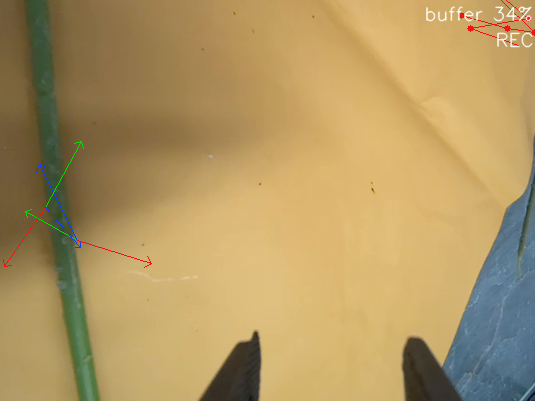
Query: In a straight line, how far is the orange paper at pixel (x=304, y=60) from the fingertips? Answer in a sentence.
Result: The Euclidean distance from the gripper fingertips to the orange paper at pixel (x=304, y=60) is 11.1 centimetres.
